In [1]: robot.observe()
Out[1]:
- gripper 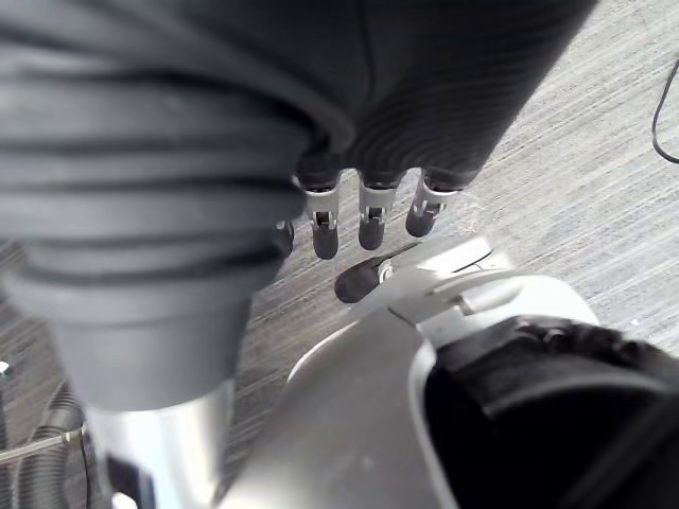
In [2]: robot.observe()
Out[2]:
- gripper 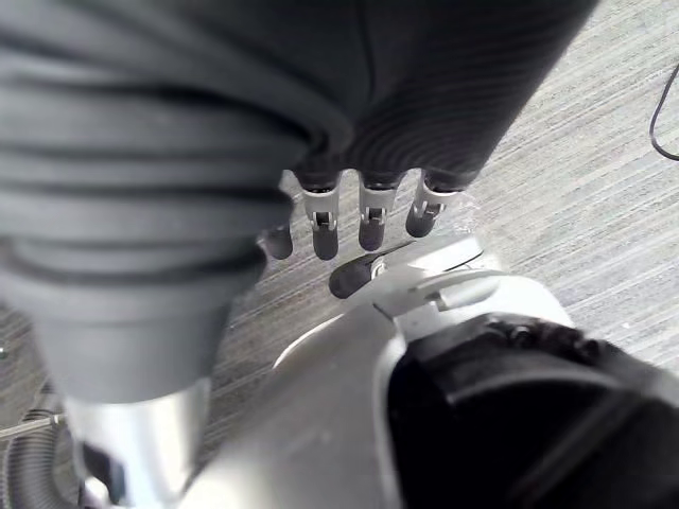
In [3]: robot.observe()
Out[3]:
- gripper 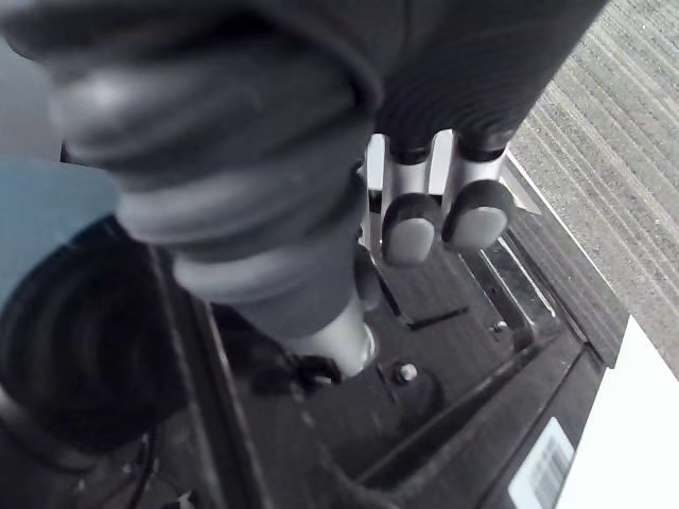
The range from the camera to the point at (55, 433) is 10.7 cm.
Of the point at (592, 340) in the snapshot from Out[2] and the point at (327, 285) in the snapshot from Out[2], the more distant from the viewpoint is the point at (327, 285) in the snapshot from Out[2].
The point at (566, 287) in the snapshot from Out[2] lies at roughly 51.4 cm from the camera.
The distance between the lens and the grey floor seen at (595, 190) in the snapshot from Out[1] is 49.0 cm.
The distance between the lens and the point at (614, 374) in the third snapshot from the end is 6.5 cm.
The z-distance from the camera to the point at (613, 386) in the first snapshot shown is 6.2 cm.
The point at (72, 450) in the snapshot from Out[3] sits 10.8 cm from the camera.
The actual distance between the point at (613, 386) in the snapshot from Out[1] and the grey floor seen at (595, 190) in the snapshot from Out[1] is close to 57.1 cm.
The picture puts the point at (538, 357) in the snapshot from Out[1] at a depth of 7.3 cm.
